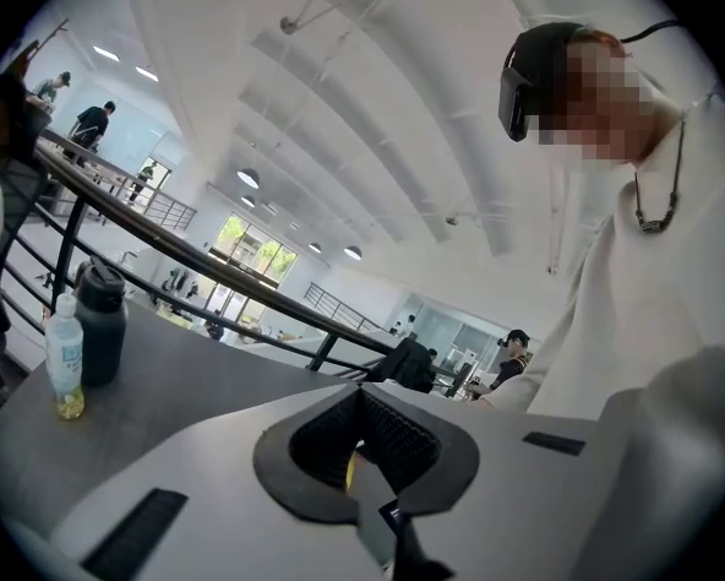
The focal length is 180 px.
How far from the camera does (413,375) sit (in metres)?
1.124

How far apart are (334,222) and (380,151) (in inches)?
125.00

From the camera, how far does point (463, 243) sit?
12.099ft

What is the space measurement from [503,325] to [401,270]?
274.5 cm

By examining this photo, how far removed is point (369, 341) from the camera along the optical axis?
3.788 ft

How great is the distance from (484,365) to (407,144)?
476.4 centimetres

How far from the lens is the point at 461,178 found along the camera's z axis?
7.295ft

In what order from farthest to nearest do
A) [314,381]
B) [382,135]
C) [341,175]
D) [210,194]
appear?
[210,194]
[341,175]
[382,135]
[314,381]

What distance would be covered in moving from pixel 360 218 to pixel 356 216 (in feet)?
0.423

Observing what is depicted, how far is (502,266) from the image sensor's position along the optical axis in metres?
3.080

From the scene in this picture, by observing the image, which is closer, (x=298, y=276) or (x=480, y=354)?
(x=480, y=354)

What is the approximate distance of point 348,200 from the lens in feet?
14.368

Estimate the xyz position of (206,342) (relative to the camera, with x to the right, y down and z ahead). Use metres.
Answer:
(-0.562, 0.186, 0.539)

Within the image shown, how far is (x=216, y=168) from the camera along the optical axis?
12.505ft

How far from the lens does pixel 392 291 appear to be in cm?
483.7

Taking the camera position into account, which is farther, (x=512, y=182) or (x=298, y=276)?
(x=298, y=276)

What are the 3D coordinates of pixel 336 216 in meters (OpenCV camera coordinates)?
(-0.783, -2.224, 5.326)

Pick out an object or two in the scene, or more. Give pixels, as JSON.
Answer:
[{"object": "dark flask", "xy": [99, 325]}]
